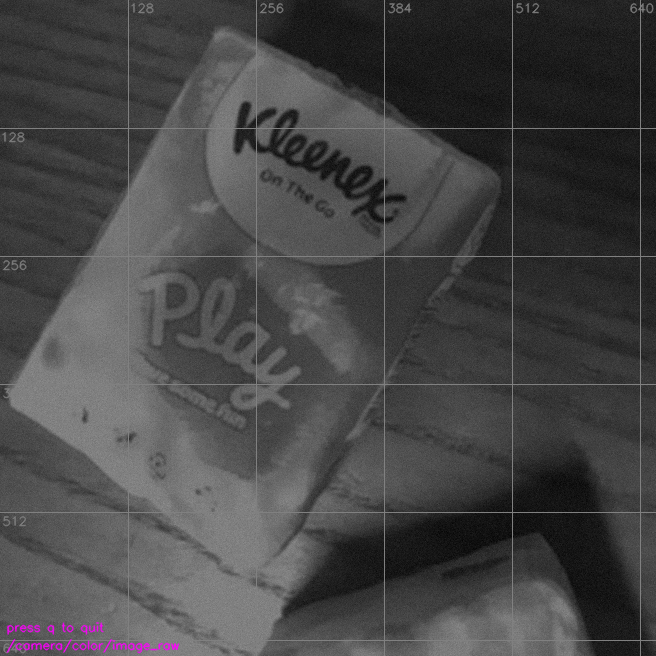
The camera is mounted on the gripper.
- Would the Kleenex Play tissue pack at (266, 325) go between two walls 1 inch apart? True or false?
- False
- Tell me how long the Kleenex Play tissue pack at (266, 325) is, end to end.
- Roughly 2.9 inches
